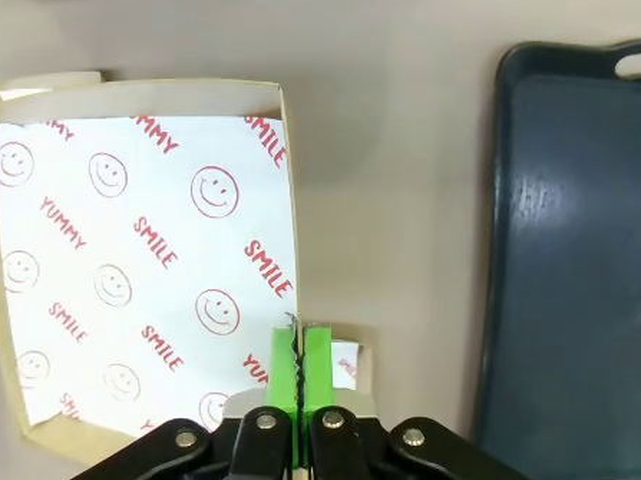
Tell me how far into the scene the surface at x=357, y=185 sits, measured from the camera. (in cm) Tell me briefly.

The camera is separated from the surface at x=357, y=185 by 38.0 cm.

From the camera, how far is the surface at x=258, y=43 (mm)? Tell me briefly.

The camera is separated from the surface at x=258, y=43 by 367 mm.

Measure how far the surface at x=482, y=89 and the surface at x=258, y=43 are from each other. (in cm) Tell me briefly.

The surface at x=482, y=89 and the surface at x=258, y=43 sit about 16.9 cm from each other.

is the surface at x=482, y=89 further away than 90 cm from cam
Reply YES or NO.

NO

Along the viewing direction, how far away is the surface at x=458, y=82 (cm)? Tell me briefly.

The surface at x=458, y=82 sits 35.9 cm from the camera.

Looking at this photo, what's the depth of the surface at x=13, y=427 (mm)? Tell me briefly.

The surface at x=13, y=427 is at a depth of 456 mm.

